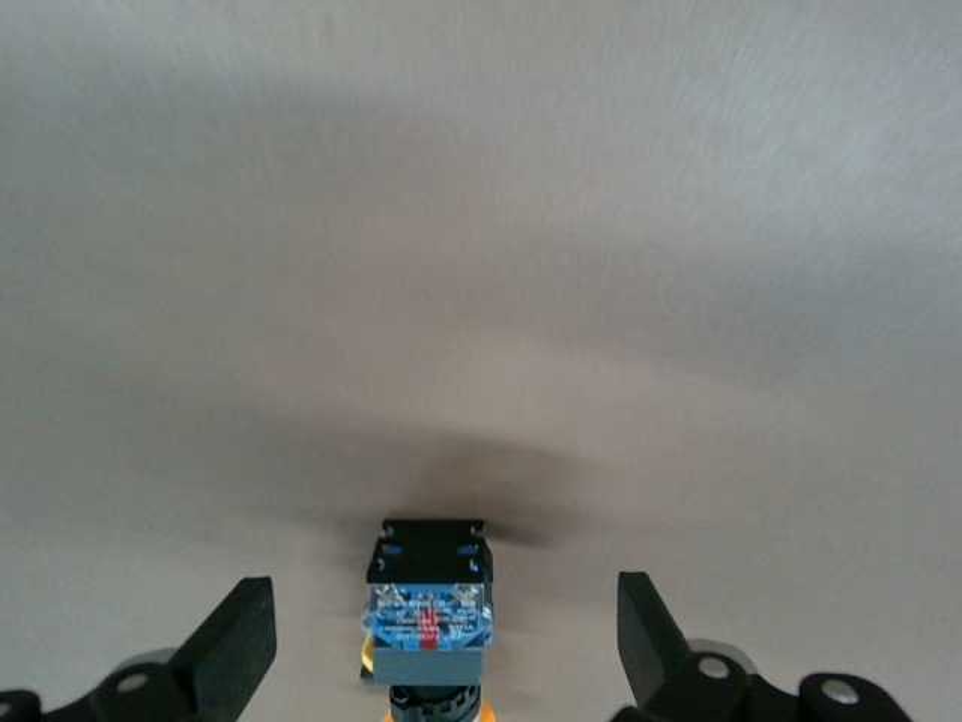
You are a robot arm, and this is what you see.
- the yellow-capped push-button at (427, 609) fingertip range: 8 millimetres
